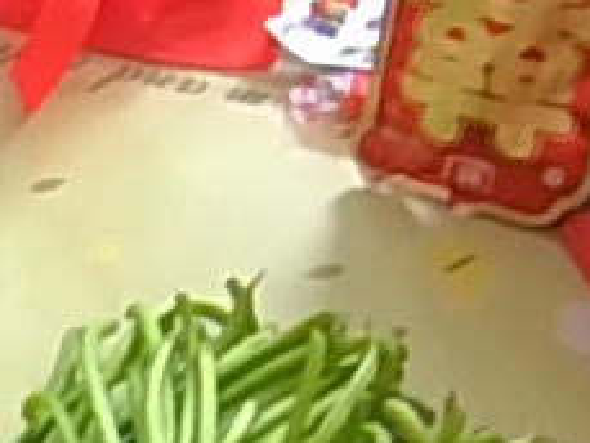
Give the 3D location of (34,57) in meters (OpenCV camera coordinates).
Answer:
(-0.092, -0.058, 0.607)

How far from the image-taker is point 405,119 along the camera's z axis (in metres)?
0.611

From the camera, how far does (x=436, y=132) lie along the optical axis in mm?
605

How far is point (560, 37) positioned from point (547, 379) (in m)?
0.115

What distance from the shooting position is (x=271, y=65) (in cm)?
67.2

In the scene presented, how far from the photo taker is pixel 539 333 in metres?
0.570

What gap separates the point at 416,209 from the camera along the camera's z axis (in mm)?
616

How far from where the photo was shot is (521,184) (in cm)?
59.9

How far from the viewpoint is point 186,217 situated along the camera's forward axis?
606mm

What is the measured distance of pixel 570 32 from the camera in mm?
577

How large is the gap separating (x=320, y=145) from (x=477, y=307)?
0.096 meters

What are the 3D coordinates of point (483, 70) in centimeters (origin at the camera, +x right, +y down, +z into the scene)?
(6.4, -5.1, 58.9)

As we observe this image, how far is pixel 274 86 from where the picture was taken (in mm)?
659

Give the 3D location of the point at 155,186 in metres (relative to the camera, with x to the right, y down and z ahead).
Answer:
(-0.050, -0.012, 0.615)

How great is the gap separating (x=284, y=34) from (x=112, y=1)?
68 mm

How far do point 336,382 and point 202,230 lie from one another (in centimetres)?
12.5
